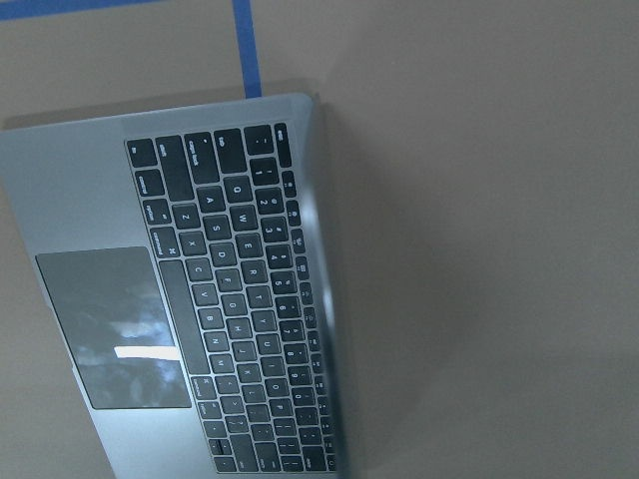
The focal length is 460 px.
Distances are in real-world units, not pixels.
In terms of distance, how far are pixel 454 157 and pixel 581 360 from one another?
17.0 cm

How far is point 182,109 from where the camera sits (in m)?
0.272

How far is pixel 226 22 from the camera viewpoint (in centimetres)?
25.8

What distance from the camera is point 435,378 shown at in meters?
0.335

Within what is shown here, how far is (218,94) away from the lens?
0.273 metres

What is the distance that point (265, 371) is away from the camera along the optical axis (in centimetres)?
33.1

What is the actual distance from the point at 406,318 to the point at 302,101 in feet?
0.525

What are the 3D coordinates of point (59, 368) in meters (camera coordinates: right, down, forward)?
(-0.201, 0.098, 0.357)

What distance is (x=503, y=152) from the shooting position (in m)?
0.270

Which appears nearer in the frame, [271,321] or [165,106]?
[165,106]

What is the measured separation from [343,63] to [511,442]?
0.298 m

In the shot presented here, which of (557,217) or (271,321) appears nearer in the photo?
(557,217)

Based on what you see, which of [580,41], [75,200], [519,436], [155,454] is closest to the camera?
[580,41]

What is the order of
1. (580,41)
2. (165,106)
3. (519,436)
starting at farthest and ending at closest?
(519,436) → (165,106) → (580,41)

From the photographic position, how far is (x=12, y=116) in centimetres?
29.2

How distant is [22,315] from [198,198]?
0.176m

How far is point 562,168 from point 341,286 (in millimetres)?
152

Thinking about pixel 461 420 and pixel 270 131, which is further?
pixel 461 420

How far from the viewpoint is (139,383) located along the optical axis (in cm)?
34.8

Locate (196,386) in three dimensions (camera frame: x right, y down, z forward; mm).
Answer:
(-91, 107, 342)

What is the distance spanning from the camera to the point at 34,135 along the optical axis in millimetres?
286

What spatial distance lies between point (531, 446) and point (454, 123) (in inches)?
9.91

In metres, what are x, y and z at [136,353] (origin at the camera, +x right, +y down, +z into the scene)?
(-0.134, 0.082, 0.338)
